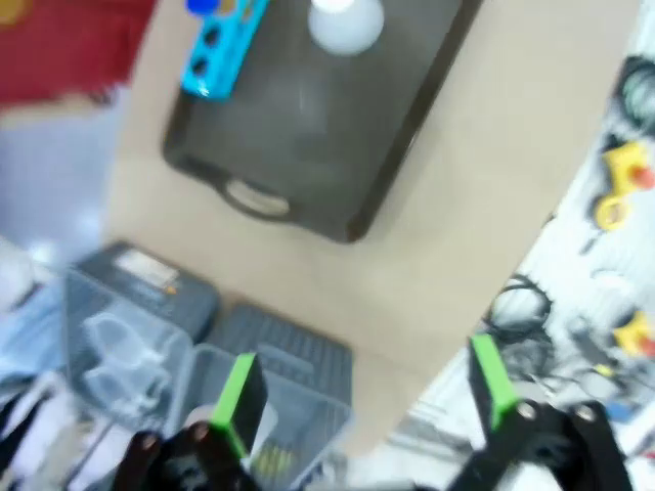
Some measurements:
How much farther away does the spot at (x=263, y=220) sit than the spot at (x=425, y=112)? From the viewpoint, the spot at (x=263, y=220) is farther than the spot at (x=425, y=112) by approximately 7.1 cm.
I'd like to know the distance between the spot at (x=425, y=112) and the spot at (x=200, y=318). The actual distance between the spot at (x=425, y=112) and the spot at (x=200, y=318) is close to 38.1 cm.
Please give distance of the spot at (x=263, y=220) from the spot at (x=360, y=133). Between the spot at (x=263, y=220) and the spot at (x=360, y=133), the distance is 15.9 cm.
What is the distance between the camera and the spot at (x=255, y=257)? The distance between the lens and the spot at (x=255, y=257) is 51.6 cm.
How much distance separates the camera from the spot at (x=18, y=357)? The camera sees the spot at (x=18, y=357) at a depth of 104.2 cm.
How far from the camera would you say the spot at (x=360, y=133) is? From where the picture was taken, the spot at (x=360, y=133) is about 42.7 cm away.
